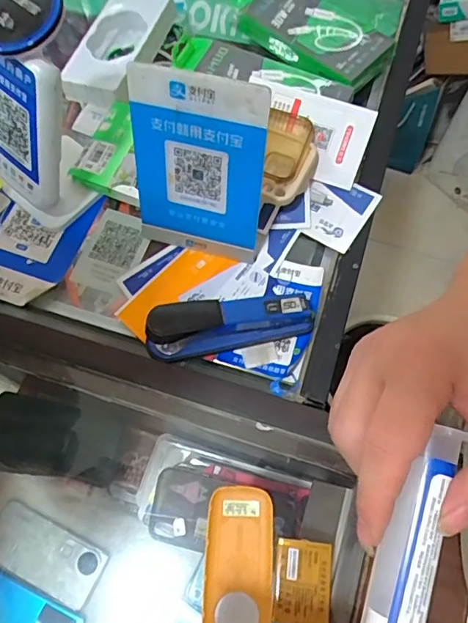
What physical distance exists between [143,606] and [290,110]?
61.8 centimetres

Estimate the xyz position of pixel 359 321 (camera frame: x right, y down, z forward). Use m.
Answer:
(0.276, 0.022, 1.102)

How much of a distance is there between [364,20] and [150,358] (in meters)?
0.469

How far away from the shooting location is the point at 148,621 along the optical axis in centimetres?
62.7

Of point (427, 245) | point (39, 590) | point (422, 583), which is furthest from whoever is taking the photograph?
point (427, 245)

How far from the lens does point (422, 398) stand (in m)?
0.210

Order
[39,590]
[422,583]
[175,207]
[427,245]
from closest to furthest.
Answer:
[422,583] → [175,207] → [39,590] → [427,245]

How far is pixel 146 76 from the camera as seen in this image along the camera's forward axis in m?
0.396

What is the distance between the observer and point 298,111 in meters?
0.519

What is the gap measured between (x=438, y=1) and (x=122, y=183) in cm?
90.4

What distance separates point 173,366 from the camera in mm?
460

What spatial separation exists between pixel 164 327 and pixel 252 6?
41.4 cm

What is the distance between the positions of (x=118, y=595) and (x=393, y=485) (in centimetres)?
55.3

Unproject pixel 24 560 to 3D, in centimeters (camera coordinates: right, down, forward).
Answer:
(-27.0, 32.1, 64.5)

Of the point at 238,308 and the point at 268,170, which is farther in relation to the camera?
the point at 268,170

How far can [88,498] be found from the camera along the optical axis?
2.157 feet

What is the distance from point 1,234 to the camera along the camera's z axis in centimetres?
53.3

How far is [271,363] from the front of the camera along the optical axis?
464mm

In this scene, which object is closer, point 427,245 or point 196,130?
point 196,130

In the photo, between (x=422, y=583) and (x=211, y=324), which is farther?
(x=211, y=324)

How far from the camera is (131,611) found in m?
0.629

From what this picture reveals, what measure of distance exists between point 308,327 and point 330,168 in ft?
0.580

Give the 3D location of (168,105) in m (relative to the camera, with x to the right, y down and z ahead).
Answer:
(-0.054, -0.169, 0.408)
